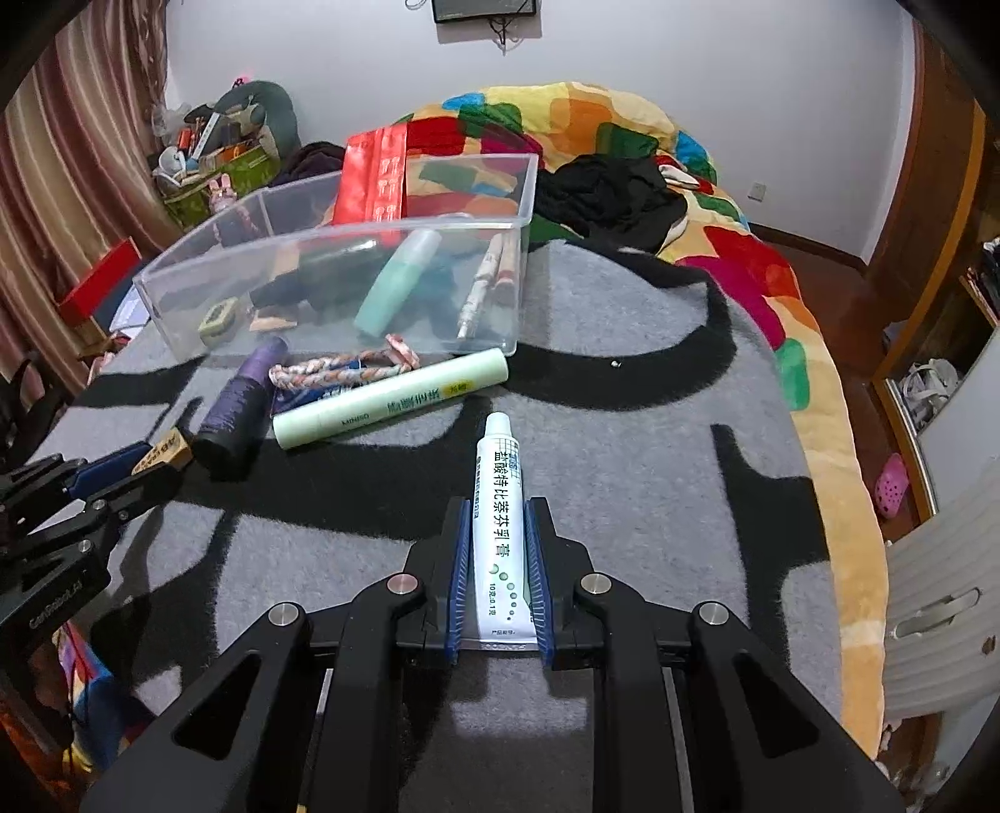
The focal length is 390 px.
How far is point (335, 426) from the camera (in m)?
0.15
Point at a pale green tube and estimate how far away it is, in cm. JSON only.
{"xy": [391, 398], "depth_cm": 15.8}
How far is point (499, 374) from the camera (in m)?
0.17
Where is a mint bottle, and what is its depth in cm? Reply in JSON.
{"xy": [400, 282], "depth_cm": 16.2}
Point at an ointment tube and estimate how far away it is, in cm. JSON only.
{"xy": [500, 513], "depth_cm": 11.2}
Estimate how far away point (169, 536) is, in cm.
12.3
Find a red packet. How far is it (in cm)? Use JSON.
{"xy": [372, 179], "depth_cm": 24.1}
